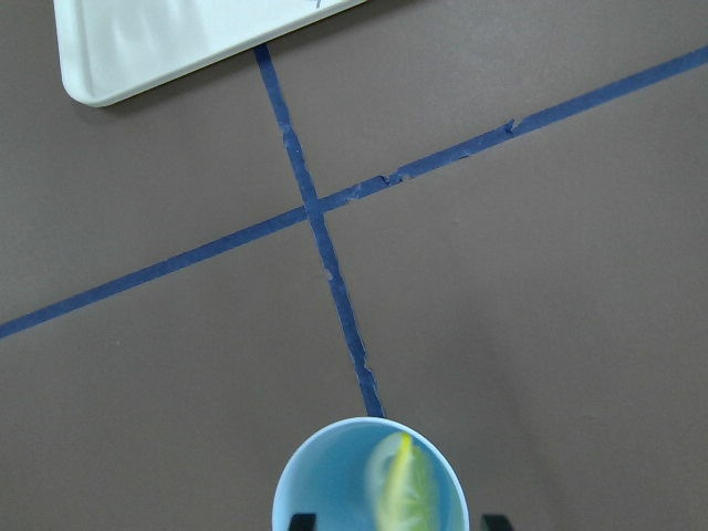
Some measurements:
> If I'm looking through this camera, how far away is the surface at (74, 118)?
Approximately 0.387m.
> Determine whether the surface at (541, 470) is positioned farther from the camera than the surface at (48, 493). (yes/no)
No.
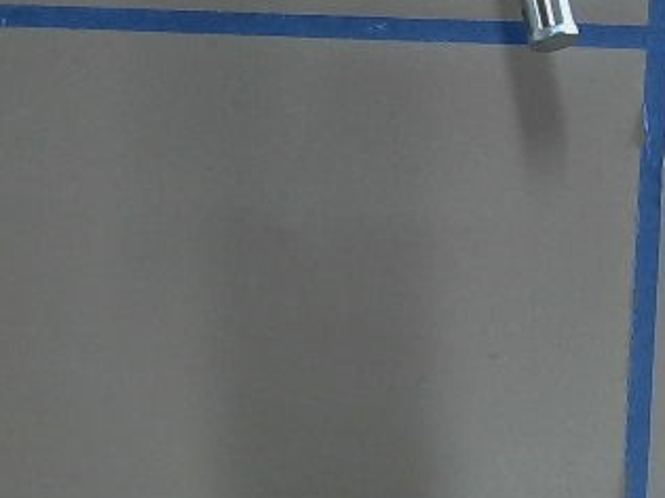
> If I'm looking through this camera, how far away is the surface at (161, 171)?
Approximately 0.438m.
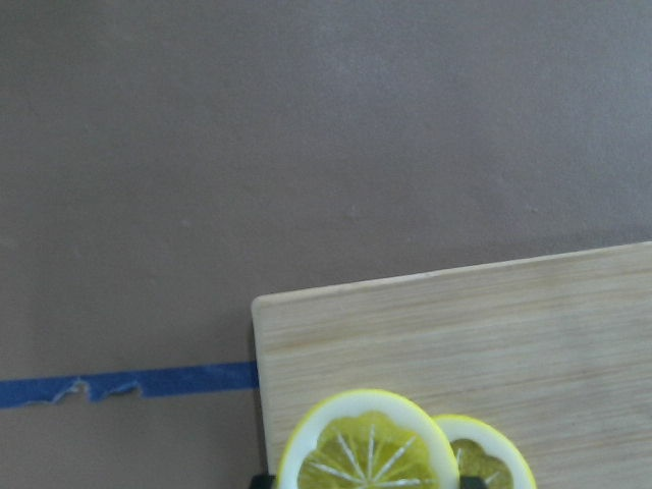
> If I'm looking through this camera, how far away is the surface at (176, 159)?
Approximately 0.193m.
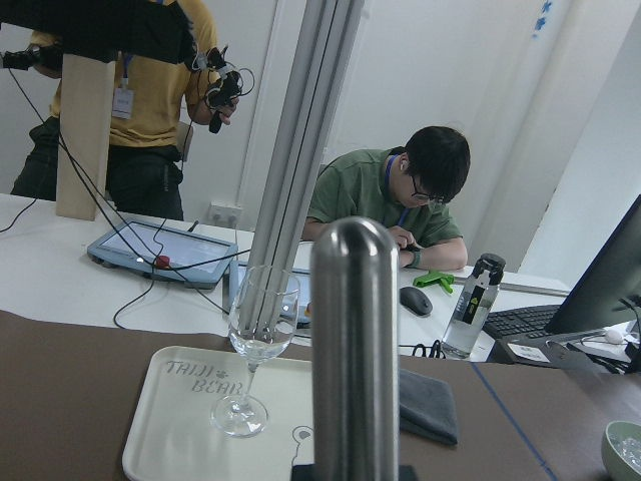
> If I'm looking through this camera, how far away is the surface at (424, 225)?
Approximately 1.564m.
